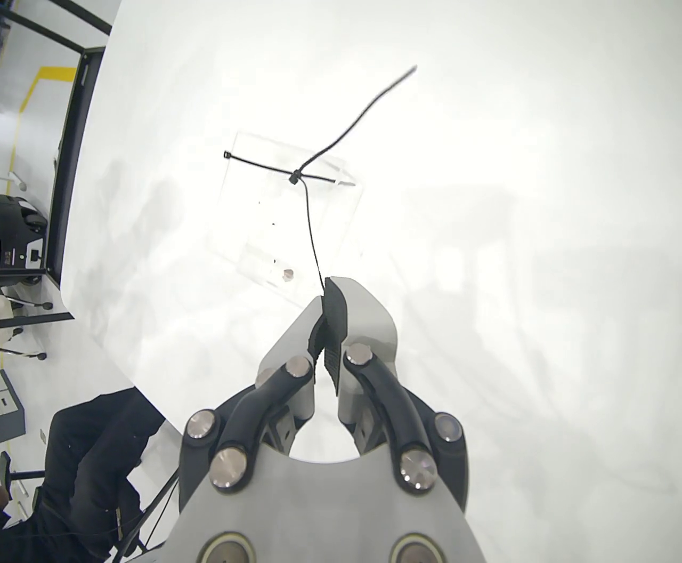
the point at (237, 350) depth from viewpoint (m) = 0.260
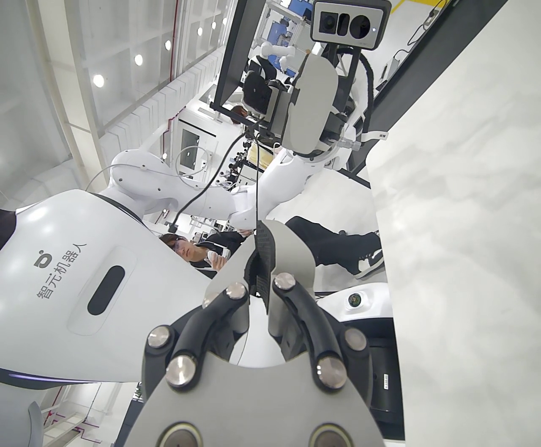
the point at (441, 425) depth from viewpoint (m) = 0.184
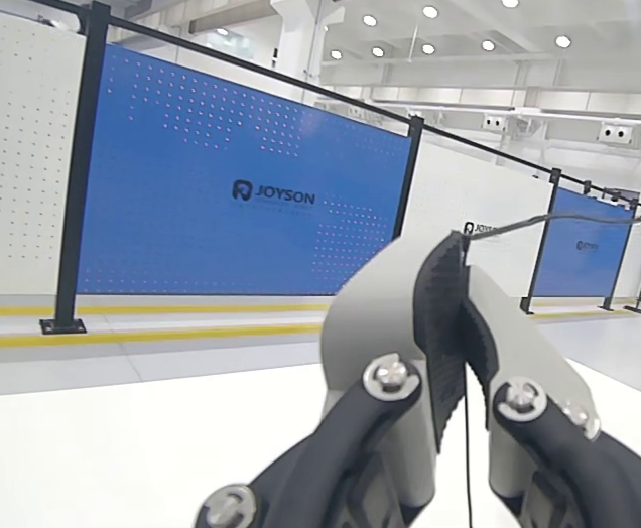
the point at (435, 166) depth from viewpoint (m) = 3.039
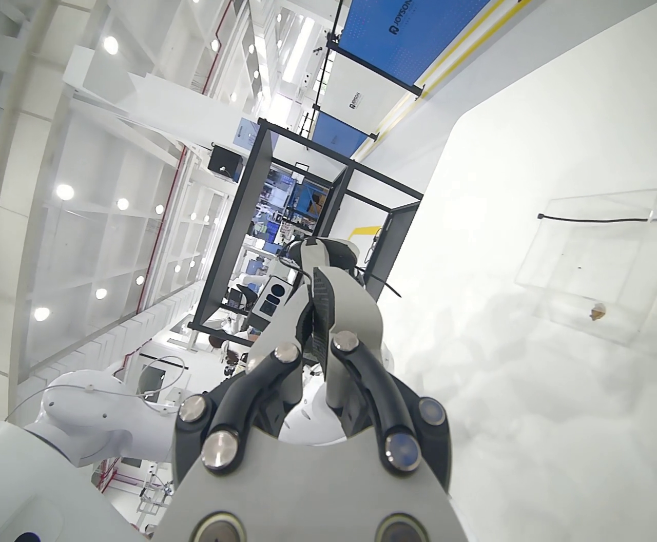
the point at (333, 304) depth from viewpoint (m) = 0.101
